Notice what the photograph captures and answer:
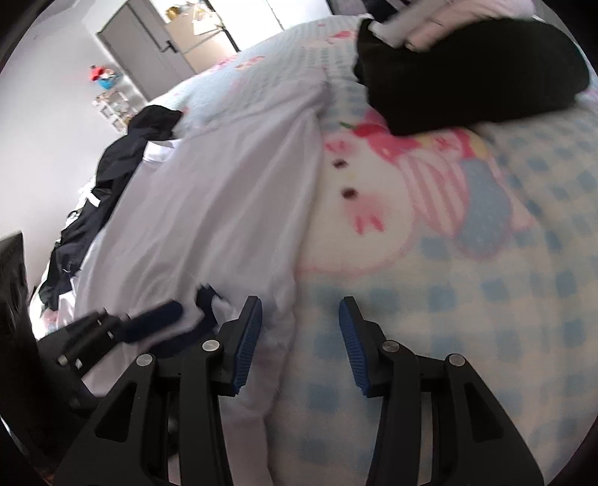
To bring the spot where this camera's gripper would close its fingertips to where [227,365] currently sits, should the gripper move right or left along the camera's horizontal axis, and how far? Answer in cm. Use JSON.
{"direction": "left", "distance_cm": 2.6}

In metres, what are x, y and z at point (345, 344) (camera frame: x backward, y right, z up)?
(-0.095, 0.022, -0.046)

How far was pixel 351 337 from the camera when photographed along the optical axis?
8.8 cm

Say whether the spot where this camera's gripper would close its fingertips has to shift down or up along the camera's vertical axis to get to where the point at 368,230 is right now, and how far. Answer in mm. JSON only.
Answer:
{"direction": "up", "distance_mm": 44}

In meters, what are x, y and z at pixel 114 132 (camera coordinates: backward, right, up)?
(-1.610, -1.904, 1.161)

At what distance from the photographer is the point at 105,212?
330 millimetres

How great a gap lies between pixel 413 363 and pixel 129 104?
2.90 metres

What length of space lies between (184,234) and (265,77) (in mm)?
389

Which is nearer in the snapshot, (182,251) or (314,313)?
(314,313)

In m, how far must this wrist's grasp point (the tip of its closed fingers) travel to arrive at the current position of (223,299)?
0.05

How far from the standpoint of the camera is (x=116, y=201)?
34.5 cm

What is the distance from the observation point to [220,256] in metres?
0.15

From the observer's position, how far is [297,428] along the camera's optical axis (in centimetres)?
8.3

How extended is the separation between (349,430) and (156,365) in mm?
85

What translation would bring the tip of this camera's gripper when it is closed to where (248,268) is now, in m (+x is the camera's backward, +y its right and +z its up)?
(-0.007, -0.030, 0.022)

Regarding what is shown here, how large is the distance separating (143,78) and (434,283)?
2967mm

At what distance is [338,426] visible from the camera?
0.08m

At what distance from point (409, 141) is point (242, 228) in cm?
14.9

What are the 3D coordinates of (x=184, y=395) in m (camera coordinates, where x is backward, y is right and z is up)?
(-0.051, -0.034, -0.045)

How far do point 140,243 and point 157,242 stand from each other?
0.144ft

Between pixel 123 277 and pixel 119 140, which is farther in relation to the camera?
pixel 119 140

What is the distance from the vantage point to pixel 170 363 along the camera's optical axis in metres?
0.07

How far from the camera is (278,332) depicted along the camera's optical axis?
11.1 centimetres

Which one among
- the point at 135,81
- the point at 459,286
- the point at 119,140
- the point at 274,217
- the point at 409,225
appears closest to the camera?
the point at 459,286

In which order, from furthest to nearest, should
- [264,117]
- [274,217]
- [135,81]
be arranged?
[135,81]
[264,117]
[274,217]

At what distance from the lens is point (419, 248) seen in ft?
0.36
